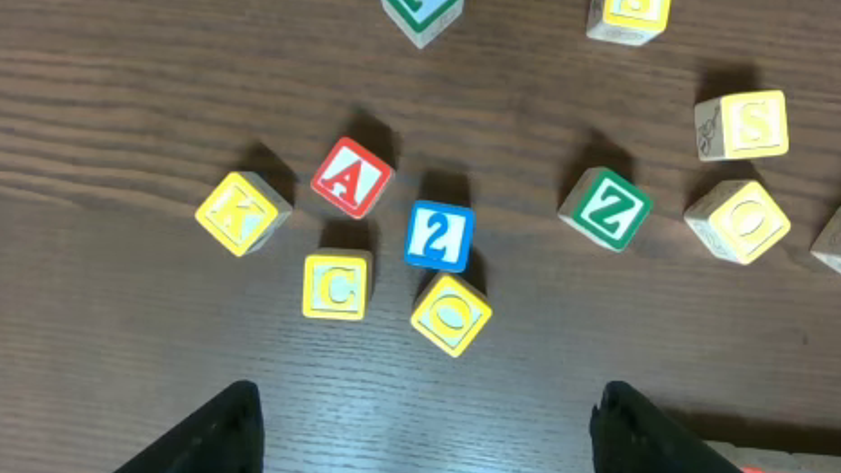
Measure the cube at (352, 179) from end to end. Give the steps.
Actual span ≈ 3.1 cm
Opposite edges: (323, 160), (377, 196)
Span in pixels = sqrt((377 - 323)^2 + (196 - 160)^2) = 65 px
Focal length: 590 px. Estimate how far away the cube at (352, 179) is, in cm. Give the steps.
Distance from the camera = focal length * actual span / span in pixels = 590 * 3.1 / 65 = 28.1 cm
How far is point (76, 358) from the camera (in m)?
0.315
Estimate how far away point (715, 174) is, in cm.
30.4
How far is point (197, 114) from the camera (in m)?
0.308
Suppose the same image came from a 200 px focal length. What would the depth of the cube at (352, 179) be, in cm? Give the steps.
Distance from the camera = focal length * actual span / span in pixels = 200 * 3.1 / 65 = 9.5 cm
